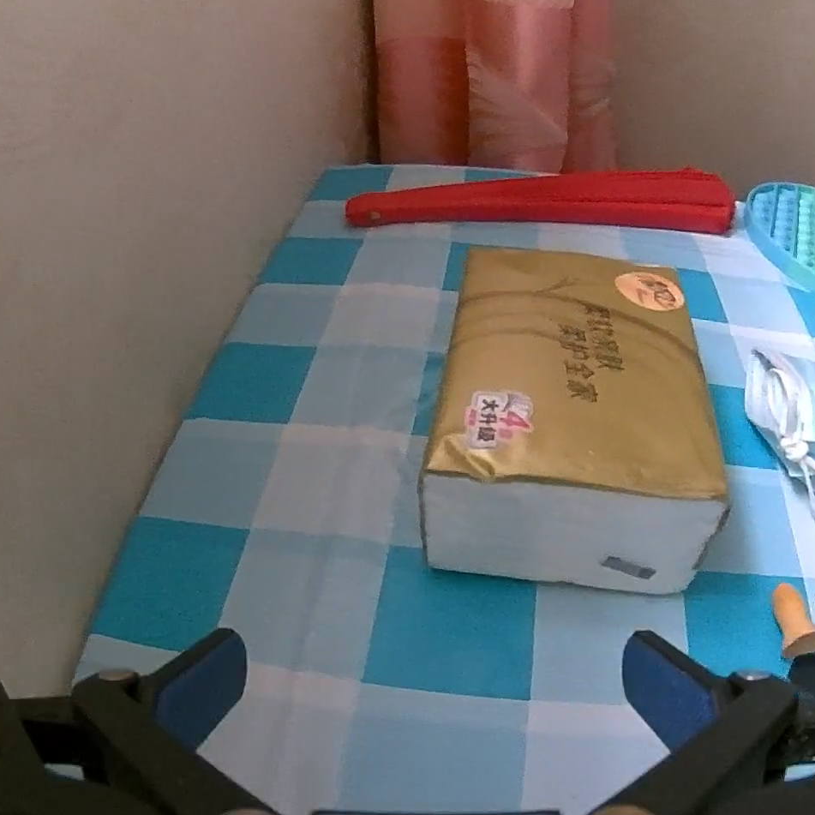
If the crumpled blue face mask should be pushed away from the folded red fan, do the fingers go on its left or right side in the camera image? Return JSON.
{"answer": "left"}
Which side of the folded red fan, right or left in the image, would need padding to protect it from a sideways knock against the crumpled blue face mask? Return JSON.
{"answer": "right"}
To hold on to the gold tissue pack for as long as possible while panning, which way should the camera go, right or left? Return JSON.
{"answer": "right"}
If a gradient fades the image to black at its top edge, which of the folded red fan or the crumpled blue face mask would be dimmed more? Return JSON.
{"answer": "the folded red fan"}
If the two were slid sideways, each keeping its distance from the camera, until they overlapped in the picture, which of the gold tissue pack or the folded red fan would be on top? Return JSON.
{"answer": "the gold tissue pack"}
